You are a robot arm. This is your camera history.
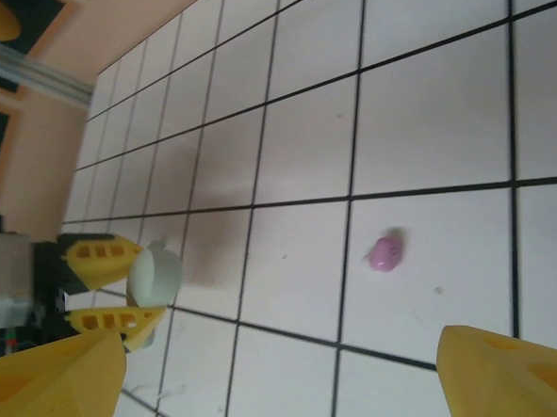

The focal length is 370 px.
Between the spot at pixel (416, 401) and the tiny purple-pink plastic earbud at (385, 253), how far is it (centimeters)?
Estimated: 8.2 centimeters.
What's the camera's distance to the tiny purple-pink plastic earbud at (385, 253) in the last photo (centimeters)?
Looks like 22.3 centimeters.
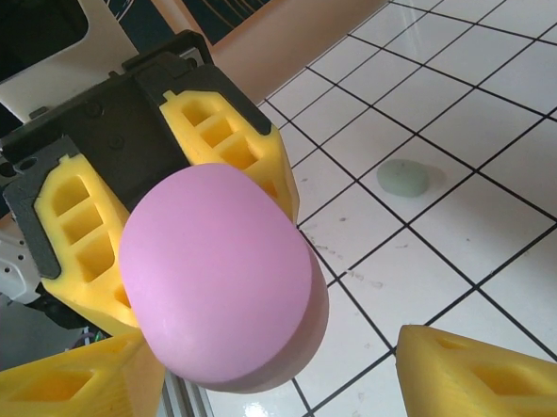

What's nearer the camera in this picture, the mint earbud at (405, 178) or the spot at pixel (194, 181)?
That would be the spot at pixel (194, 181).
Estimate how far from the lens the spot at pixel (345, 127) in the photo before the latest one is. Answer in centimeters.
Around 28.1 centimeters.
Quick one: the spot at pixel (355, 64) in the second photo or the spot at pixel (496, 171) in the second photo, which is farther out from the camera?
The spot at pixel (355, 64) in the second photo.
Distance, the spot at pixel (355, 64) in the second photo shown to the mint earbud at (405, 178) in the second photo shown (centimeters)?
30.3 centimeters
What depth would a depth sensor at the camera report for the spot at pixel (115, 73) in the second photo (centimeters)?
Roughly 14.4 centimeters.
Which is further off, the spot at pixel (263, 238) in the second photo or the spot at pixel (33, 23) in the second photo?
Probably the spot at pixel (33, 23) in the second photo.
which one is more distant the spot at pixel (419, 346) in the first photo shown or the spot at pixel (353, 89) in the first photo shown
I'd go with the spot at pixel (353, 89) in the first photo shown.
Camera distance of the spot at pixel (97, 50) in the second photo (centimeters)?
That's 13.8 centimeters.
